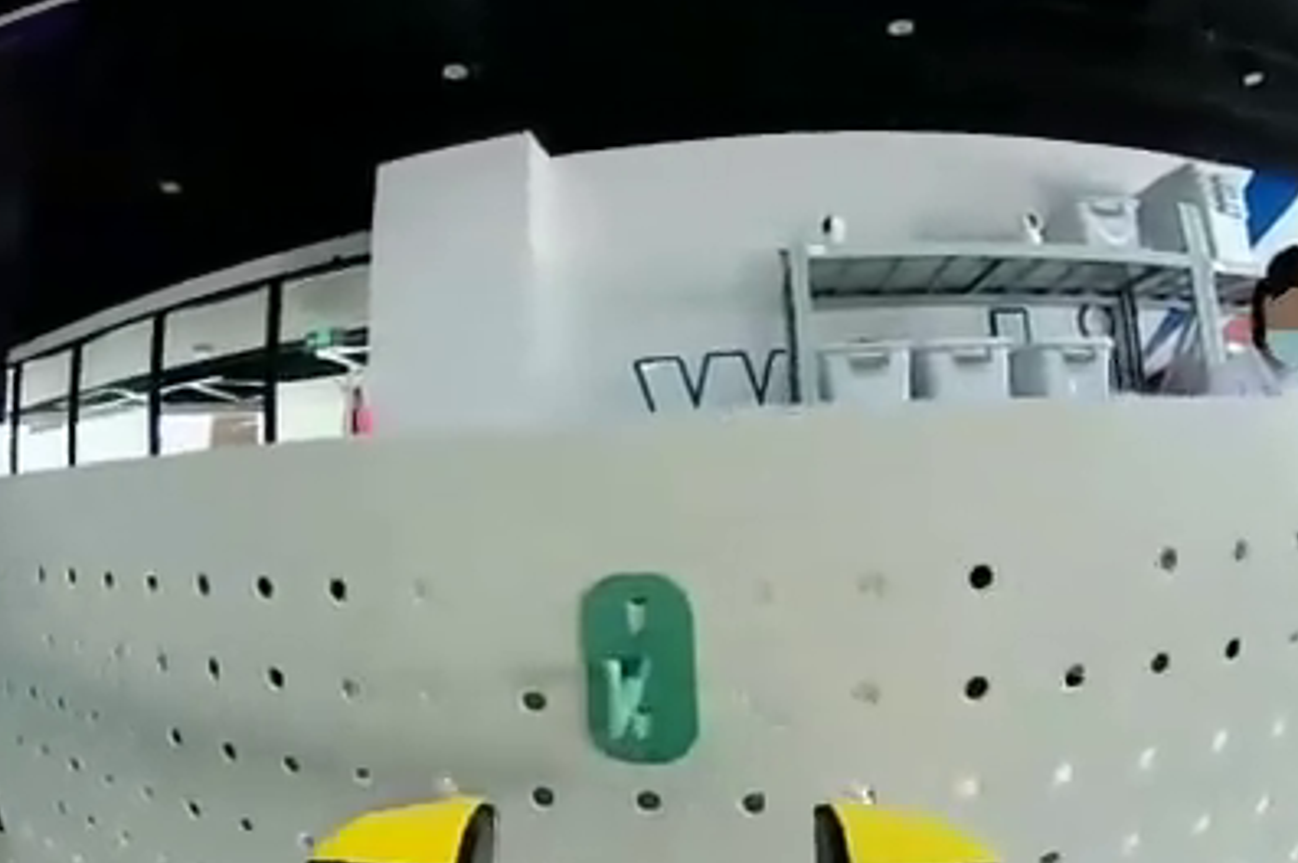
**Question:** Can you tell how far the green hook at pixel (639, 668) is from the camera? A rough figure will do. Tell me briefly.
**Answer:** Close to 149 mm.

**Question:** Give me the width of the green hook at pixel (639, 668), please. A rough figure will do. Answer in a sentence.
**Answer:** That'd be about 24 mm.

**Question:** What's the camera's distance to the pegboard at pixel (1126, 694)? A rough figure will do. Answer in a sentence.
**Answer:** The pegboard at pixel (1126, 694) sits about 131 mm away.

